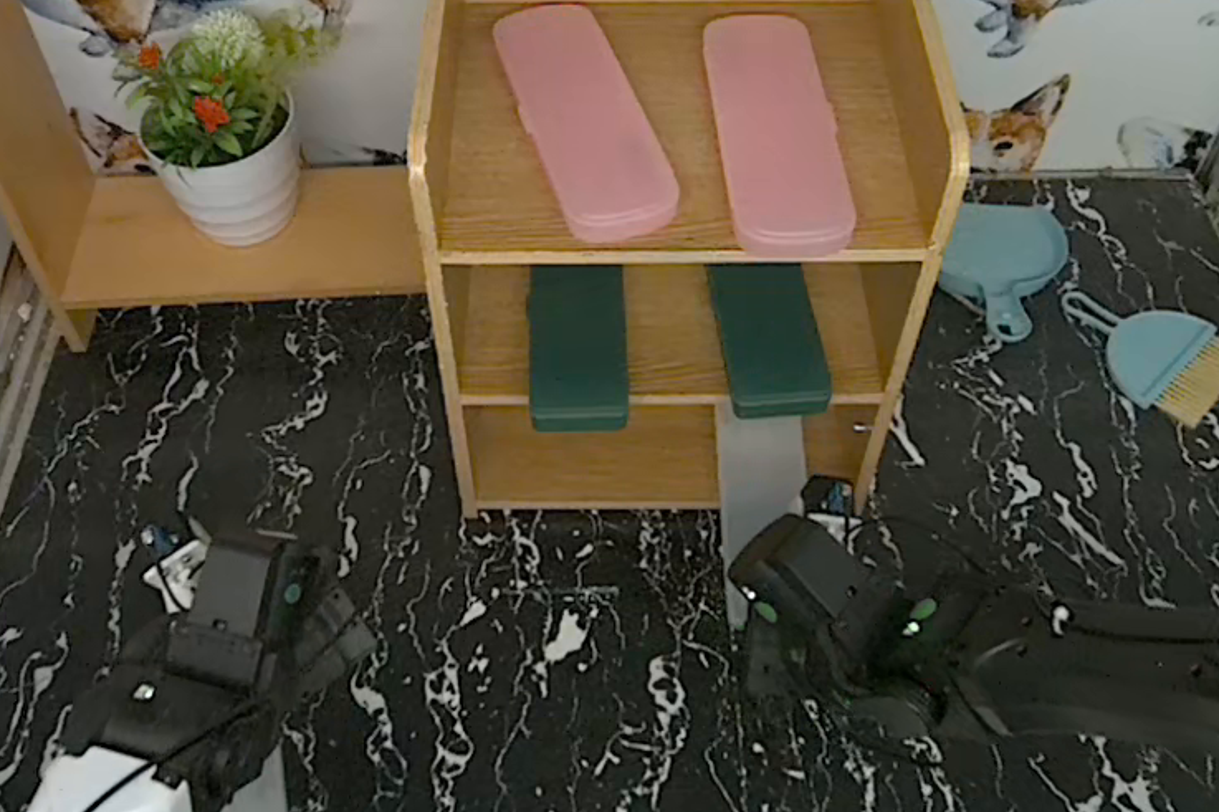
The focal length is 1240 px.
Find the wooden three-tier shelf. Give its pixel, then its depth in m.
(885, 81), 0.862 m
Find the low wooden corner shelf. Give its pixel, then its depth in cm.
(101, 240), 111.7 cm
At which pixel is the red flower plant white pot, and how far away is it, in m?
(219, 119), 0.994 m
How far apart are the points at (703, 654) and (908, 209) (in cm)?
37.6
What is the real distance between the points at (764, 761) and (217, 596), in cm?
43.1
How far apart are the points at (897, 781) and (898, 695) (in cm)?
25.7
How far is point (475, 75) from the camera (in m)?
0.86
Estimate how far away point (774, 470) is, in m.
0.98
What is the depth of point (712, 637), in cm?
93.7
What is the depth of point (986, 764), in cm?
87.6
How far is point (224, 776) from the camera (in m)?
0.59
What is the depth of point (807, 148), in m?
0.79
